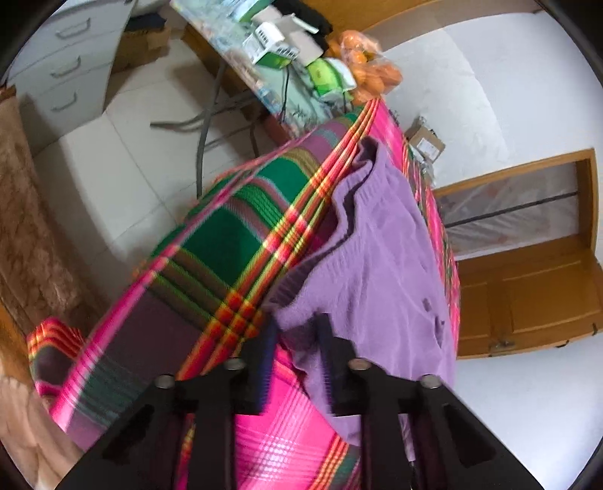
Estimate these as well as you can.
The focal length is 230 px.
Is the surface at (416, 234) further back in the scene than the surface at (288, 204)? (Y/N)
Y
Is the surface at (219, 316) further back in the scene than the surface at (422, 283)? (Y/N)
N
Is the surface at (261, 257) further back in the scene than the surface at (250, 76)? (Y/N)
N
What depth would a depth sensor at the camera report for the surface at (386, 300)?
~220 mm
